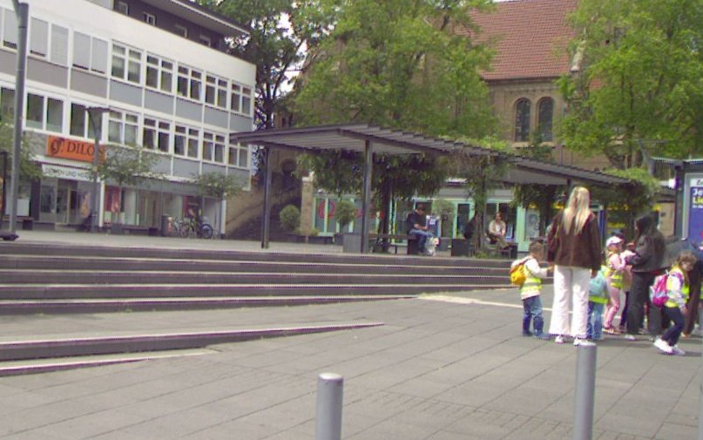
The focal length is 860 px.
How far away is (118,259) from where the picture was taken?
1147 cm

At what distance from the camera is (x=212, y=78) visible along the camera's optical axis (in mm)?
54438

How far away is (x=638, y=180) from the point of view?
99.1 ft

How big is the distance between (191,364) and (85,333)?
1058mm

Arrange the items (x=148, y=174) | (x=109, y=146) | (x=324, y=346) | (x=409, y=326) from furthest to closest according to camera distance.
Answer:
(x=109, y=146) → (x=148, y=174) → (x=409, y=326) → (x=324, y=346)

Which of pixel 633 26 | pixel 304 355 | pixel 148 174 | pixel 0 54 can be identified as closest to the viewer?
pixel 304 355

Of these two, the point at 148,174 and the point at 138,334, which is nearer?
the point at 138,334

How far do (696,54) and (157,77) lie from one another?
27.8 meters

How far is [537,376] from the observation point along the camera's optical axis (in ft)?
27.8

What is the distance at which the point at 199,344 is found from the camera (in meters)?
8.87

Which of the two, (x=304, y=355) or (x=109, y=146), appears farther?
(x=109, y=146)

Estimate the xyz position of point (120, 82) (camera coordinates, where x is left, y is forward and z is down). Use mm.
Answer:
(11966, 43912, -6960)

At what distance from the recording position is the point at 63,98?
40044 millimetres

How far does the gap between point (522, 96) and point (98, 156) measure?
1778 inches

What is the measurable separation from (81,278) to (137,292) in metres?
0.75

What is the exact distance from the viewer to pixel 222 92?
178 feet

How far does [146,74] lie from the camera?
46024 mm

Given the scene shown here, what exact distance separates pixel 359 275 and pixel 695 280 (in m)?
5.68

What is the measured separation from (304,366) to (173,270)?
441cm

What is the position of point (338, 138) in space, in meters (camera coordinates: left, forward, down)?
(0.35, 20.75, -1.83)

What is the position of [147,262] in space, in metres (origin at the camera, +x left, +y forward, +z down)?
(2.84, 11.87, 0.58)

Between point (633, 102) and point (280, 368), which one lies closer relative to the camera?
point (280, 368)

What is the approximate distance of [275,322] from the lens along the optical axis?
33.3 feet
